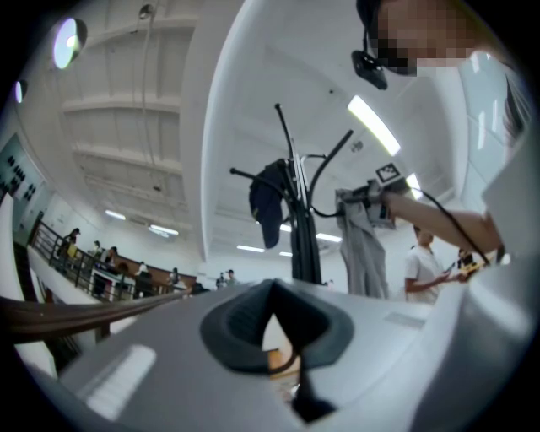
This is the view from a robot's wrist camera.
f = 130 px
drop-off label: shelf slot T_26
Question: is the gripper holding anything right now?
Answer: it doesn't look like it's holding anything.

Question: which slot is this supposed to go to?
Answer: it should go to slot T_26.

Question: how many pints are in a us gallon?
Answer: there are 8 pints in a us gallon.

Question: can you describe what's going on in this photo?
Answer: it's a fisheye view of a big bright indoor space with a white ceiling and strip lights. a dark coat rack with clothes hanging on it stands in the middle, and someone on the right is reaching in toward it. more people are in the background.

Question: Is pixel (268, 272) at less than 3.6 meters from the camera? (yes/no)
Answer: No

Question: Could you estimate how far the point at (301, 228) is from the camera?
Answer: 0.26 meters

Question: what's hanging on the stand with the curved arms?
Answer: a dark blue piece of clothing and a grey one are hanging on it.

